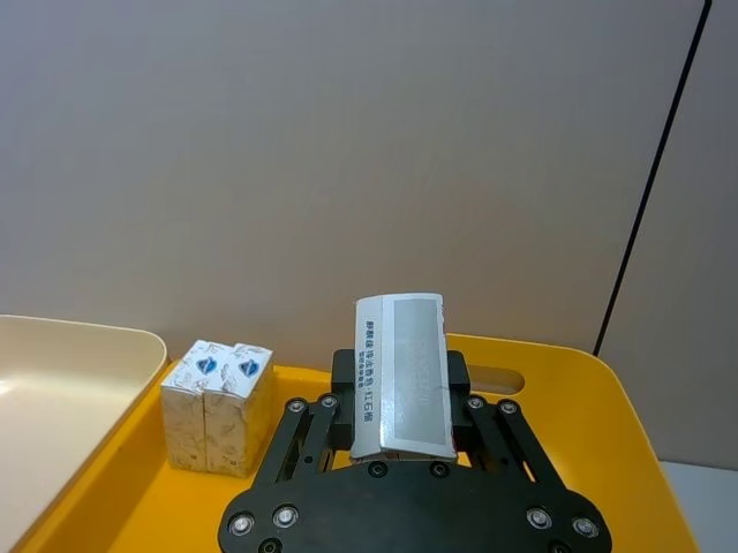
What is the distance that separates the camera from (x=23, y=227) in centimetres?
41.8

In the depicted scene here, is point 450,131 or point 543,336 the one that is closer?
point 450,131

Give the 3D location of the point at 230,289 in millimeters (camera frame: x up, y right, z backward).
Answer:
(-12, -129, -416)

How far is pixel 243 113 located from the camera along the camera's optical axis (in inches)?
13.16

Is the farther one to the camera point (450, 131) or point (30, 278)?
point (30, 278)

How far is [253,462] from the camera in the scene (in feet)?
1.319

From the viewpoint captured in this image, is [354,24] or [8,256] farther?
[8,256]

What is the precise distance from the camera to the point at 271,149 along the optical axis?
34.4 centimetres

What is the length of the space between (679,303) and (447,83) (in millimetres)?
247

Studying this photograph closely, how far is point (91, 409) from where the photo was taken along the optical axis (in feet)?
1.515

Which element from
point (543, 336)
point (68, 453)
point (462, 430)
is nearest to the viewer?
point (462, 430)

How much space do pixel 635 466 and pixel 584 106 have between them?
246 mm

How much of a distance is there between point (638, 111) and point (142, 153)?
0.365 meters

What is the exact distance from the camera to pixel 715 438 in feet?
1.331

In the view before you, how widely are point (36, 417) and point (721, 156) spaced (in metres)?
0.627

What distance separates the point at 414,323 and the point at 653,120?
0.245 metres

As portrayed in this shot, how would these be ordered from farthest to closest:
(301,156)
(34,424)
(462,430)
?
(34,424) → (301,156) → (462,430)

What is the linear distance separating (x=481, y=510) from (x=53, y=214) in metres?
0.446

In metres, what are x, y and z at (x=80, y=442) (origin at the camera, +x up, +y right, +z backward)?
(-0.158, -0.276, -0.425)

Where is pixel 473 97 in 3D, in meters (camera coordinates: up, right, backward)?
(0.121, 0.069, -0.304)

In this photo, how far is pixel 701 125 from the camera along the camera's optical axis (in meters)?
0.289

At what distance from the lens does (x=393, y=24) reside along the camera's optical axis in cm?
29.0

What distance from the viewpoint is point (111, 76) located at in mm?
336
